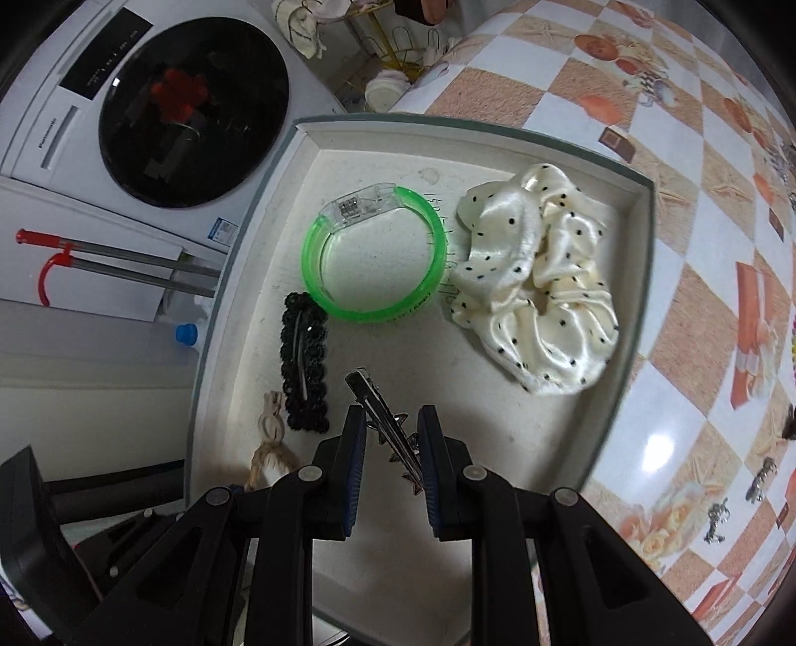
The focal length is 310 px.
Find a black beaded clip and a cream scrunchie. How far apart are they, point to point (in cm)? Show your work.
Black beaded clip: pixel (302, 351), depth ≈ 16.5 cm
Cream scrunchie: pixel (540, 312), depth ≈ 11.4 cm
Difference across the image ≈ 11.1 cm
Depth difference = 16.5 − 11.4 = 5.1 cm
Total distance = √(difference across the image² + depth difference²) = √(11.1² + 5.1²) = 12.2 cm
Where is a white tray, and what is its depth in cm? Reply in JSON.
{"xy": [396, 586], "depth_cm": 14.7}
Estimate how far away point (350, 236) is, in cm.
16.9
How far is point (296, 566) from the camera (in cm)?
4.5
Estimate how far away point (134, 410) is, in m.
0.454
